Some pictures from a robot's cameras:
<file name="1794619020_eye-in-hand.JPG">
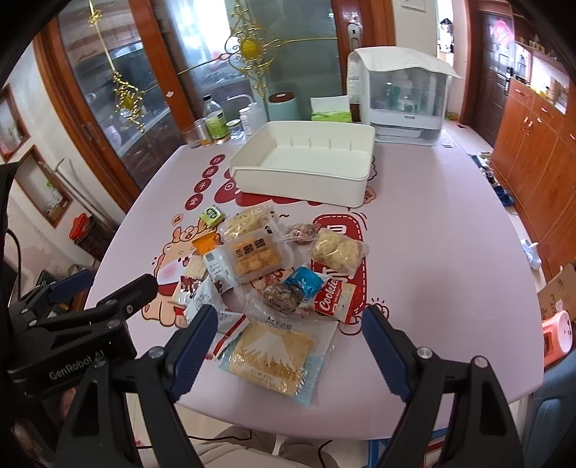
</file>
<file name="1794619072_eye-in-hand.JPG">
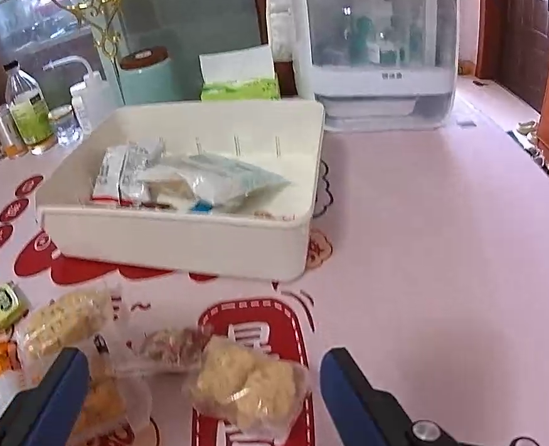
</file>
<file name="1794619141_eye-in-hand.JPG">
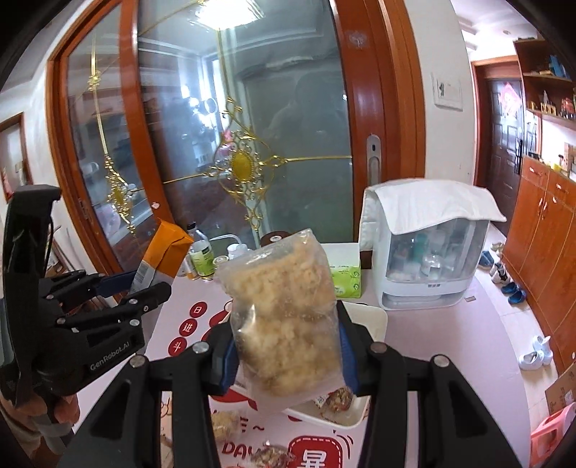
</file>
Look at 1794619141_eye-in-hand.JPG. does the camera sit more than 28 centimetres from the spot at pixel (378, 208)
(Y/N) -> Y
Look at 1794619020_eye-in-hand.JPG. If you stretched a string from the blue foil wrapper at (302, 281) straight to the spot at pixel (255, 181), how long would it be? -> 26.2 centimetres
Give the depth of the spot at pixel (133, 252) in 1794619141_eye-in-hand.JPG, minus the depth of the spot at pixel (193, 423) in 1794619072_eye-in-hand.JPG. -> 65.4 centimetres
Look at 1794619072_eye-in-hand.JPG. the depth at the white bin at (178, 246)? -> 35.6 centimetres
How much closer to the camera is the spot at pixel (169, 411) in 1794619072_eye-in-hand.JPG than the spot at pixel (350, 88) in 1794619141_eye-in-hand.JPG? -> 12.2 centimetres
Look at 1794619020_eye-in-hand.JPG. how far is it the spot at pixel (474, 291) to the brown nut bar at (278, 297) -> 34.9 centimetres
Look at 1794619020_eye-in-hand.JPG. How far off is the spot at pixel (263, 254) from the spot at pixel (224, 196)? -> 25.8 centimetres
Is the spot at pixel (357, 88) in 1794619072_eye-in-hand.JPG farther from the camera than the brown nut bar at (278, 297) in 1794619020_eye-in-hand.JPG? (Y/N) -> Y
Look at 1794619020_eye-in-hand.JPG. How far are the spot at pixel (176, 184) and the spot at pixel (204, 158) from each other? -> 14.2 centimetres
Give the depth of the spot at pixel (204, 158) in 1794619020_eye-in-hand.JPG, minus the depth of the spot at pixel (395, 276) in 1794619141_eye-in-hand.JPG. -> 26.6 centimetres
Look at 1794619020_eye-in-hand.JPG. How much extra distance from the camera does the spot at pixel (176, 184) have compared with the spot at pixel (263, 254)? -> 26.8 centimetres
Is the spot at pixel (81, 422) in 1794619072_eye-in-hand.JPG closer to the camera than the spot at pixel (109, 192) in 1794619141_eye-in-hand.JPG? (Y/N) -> Y
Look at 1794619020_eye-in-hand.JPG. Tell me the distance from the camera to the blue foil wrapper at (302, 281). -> 31.6 centimetres
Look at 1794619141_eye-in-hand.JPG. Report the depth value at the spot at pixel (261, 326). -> 9.7 centimetres
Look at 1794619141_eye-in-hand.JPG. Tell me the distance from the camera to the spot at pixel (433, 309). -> 45.5 centimetres
